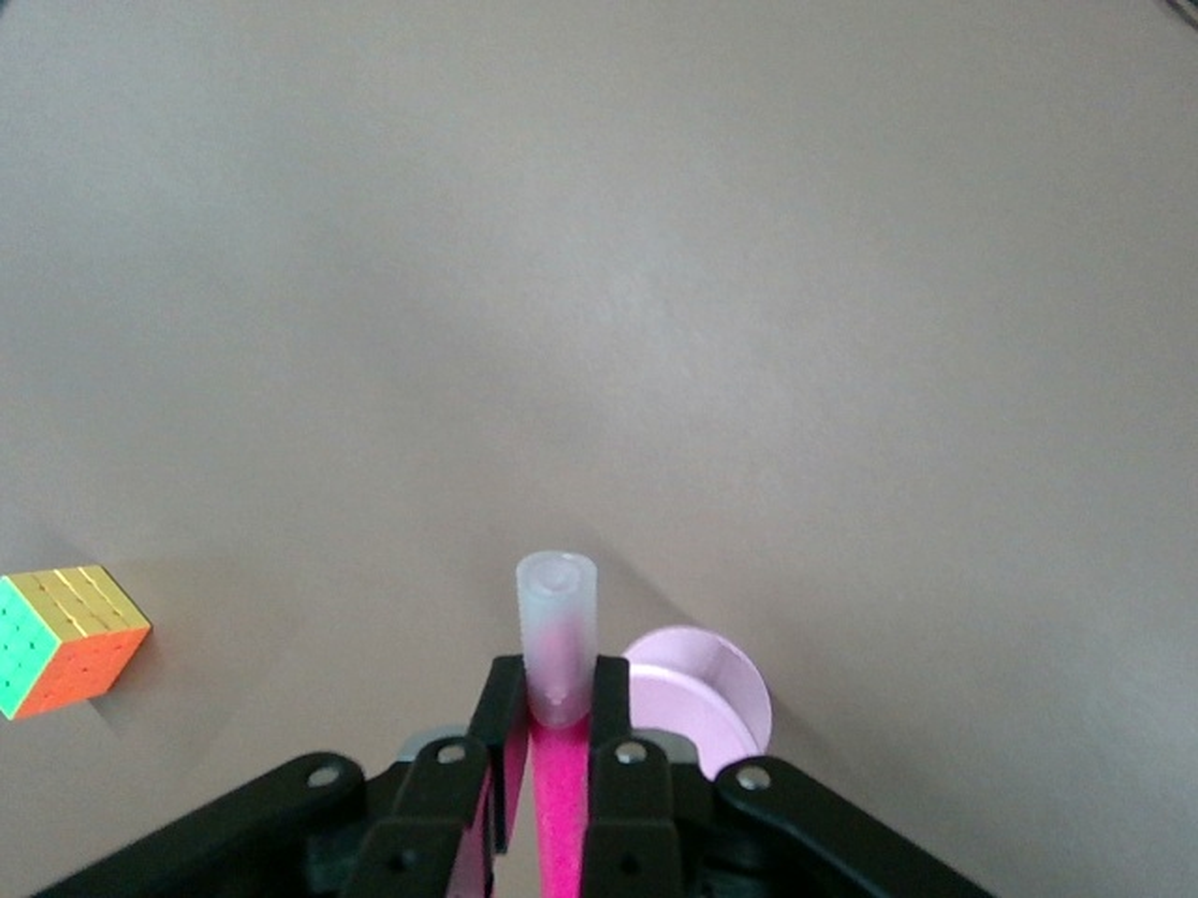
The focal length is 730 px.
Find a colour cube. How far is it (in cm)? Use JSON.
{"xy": [73, 638], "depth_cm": 41.0}
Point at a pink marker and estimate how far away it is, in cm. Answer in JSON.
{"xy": [558, 646], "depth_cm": 14.2}
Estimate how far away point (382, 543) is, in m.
0.411
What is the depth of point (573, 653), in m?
0.143
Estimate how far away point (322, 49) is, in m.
0.436
